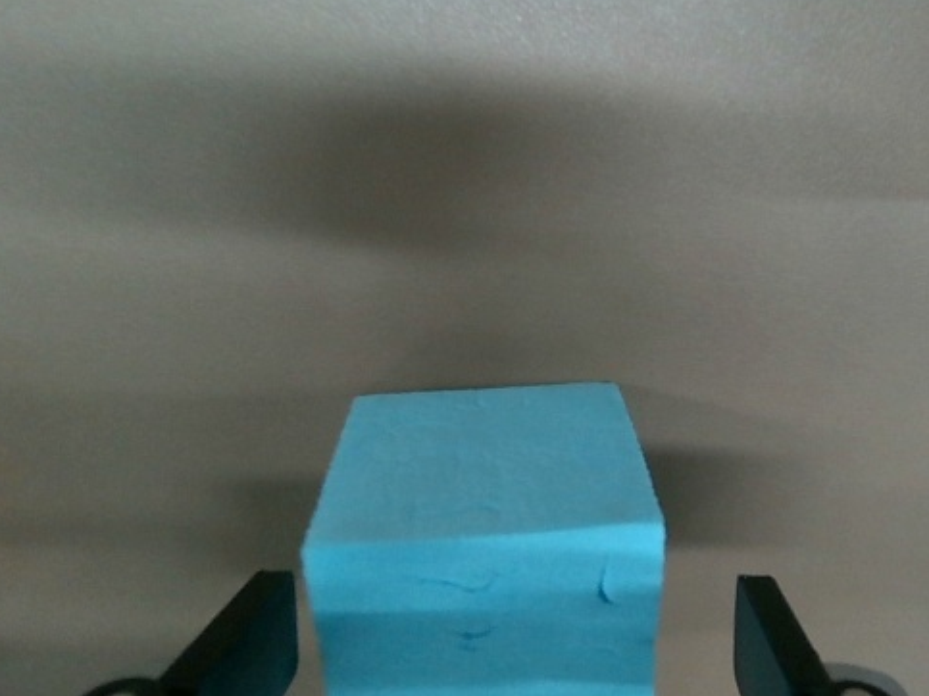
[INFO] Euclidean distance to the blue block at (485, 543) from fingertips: 1.8 inches.
